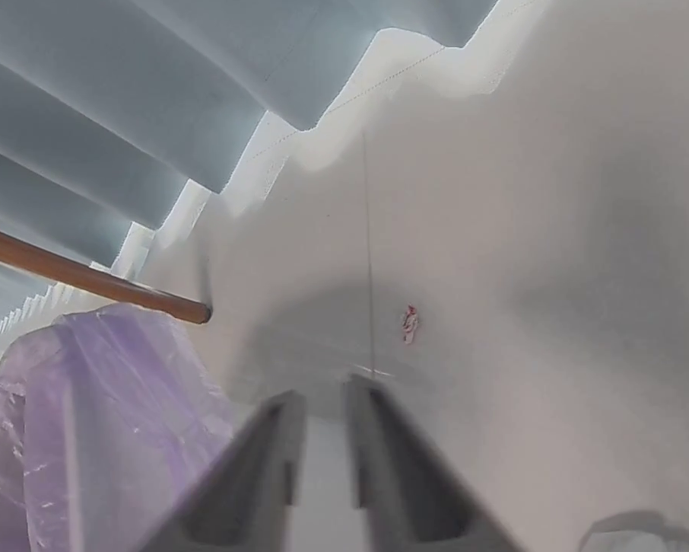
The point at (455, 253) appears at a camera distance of 32.1 centimeters.
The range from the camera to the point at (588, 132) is 27.2 centimeters.
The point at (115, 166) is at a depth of 57.4 centimeters.
